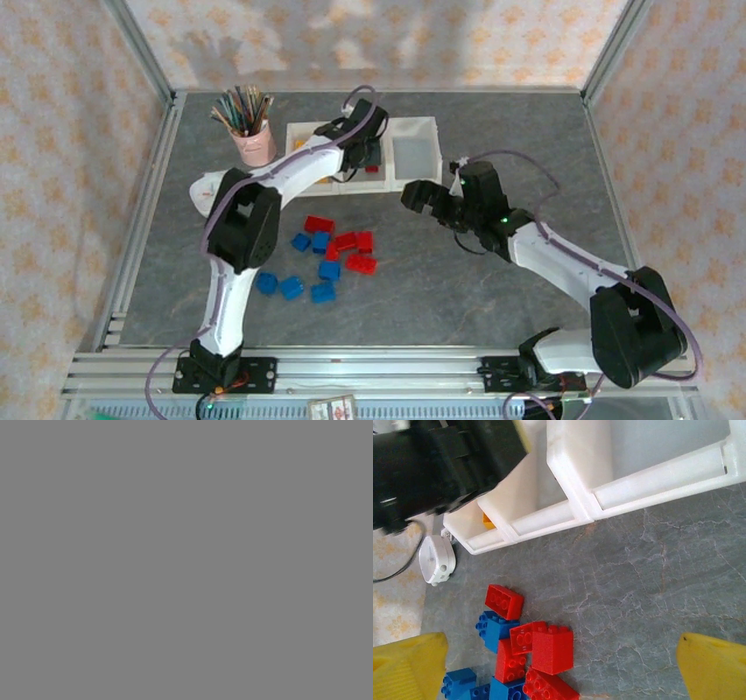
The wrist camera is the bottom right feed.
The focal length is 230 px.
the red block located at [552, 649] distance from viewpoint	0.22 m
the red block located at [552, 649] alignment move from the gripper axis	left: 0.01 m, down: 0.11 m
